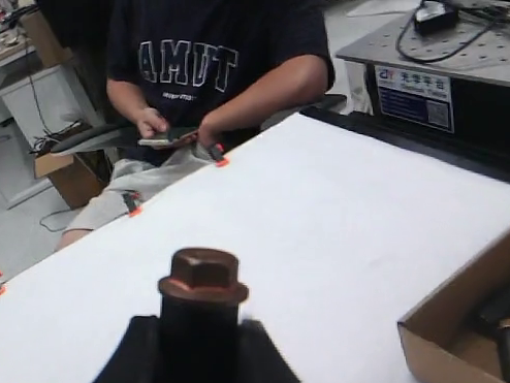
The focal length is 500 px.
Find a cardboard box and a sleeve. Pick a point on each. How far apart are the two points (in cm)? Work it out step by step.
Cardboard box: pixel (77, 185), depth ≈ 228.4 cm
Sleeve: pixel (297, 28), depth ≈ 88.7 cm
Difference across the image ≈ 73.1 cm
Depth difference = 228.4 − 88.7 = 139.7 cm
Distance = √(difference across the image² + depth difference²) = √(73.1² + 139.7²) = 157.7 cm
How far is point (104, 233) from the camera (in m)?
0.644
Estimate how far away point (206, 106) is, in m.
0.994
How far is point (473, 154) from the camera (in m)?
0.505
